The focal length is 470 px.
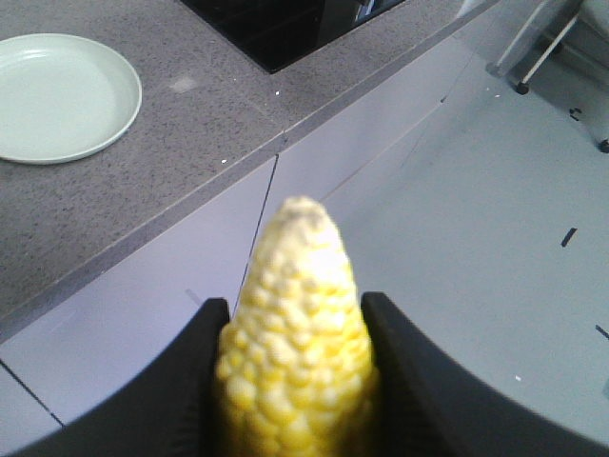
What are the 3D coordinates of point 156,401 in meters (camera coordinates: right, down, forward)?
(-0.023, 0.032, 0.079)

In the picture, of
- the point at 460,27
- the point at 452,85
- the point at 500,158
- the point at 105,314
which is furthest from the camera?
the point at 500,158

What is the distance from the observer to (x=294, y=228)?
0.103 metres

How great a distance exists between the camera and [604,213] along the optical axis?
1846 millimetres

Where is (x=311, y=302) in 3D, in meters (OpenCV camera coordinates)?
(0.004, 0.020, 0.099)

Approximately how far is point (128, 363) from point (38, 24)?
50.8cm

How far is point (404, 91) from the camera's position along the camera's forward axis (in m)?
0.921

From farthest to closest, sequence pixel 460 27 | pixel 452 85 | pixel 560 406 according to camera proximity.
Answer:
pixel 560 406
pixel 452 85
pixel 460 27

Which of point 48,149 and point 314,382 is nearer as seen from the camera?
point 314,382

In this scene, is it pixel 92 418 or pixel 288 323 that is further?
pixel 288 323

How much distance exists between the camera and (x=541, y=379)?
1.398 meters

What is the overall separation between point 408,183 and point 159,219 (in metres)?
1.341

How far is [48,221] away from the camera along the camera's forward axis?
46.8cm

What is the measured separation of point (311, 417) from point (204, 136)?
0.503 meters

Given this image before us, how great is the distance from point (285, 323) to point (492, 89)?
2218mm

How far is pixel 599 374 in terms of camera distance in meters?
1.449

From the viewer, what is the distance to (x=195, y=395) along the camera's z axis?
85 mm

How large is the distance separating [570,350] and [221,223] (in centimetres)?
133.4

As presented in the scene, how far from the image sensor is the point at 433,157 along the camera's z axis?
5.954 ft

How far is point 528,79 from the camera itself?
2137mm

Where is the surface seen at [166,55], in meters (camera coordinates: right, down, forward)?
(-0.170, -0.205, 0.631)

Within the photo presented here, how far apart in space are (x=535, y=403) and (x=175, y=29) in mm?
1358

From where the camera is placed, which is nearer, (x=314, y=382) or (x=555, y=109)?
(x=314, y=382)
